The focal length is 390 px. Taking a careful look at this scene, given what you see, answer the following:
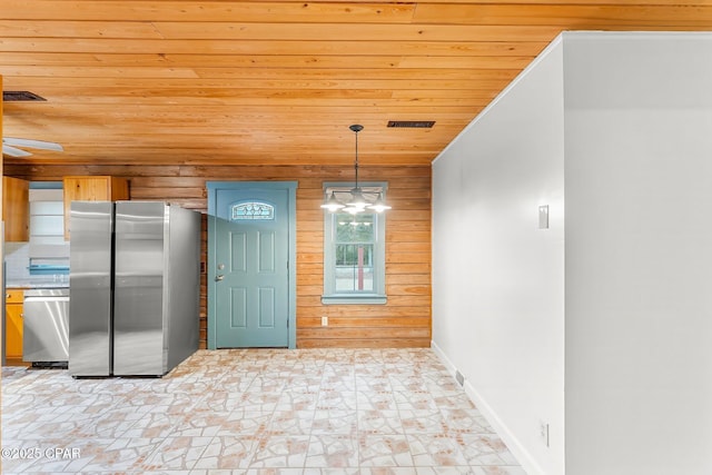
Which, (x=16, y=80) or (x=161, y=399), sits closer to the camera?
(x=16, y=80)

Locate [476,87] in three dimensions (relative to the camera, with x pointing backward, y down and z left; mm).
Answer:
(-2594, -997, -801)

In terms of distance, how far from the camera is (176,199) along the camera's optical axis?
16.8ft

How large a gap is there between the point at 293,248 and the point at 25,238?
3.30 meters

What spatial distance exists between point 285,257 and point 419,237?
1.80 meters

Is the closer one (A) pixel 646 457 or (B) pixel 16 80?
(A) pixel 646 457

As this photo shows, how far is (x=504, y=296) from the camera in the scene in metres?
2.70

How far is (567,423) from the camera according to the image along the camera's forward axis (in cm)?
190

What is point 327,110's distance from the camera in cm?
303

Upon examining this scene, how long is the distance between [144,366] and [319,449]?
235 centimetres

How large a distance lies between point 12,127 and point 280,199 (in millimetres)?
2688

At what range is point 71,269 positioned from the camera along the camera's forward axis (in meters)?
4.01

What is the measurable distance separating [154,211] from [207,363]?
182cm

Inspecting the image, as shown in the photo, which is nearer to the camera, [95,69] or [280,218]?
[95,69]

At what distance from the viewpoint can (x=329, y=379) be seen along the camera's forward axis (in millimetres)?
3967

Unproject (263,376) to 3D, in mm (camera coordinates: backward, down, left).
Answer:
(-4066, 1447, 967)

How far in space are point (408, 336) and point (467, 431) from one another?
7.43ft

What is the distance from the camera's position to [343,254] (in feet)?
17.1

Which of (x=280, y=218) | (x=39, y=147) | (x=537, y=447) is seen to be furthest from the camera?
(x=280, y=218)

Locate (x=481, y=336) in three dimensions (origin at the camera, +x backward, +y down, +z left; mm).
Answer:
(-3201, 811, -1025)

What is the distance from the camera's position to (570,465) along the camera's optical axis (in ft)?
6.22

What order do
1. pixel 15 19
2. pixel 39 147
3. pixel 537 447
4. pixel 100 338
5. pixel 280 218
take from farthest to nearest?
pixel 280 218, pixel 100 338, pixel 39 147, pixel 537 447, pixel 15 19

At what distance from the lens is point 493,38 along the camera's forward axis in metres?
1.93
